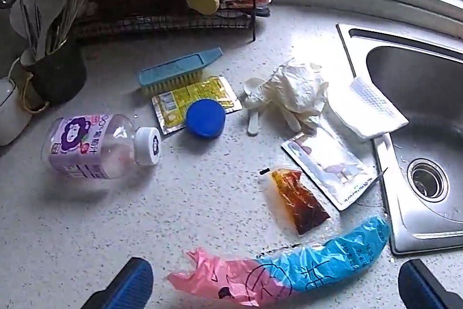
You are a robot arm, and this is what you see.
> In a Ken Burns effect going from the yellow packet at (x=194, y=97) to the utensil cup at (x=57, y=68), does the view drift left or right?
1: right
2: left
2
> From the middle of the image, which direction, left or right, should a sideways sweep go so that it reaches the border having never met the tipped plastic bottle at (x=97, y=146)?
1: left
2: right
2
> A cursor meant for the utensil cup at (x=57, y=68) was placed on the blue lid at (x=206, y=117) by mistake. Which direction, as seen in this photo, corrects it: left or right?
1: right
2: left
2
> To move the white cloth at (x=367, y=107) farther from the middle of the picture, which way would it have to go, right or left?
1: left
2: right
2
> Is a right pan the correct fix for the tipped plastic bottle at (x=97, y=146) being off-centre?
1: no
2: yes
1
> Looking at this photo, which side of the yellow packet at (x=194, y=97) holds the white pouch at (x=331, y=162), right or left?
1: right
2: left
1
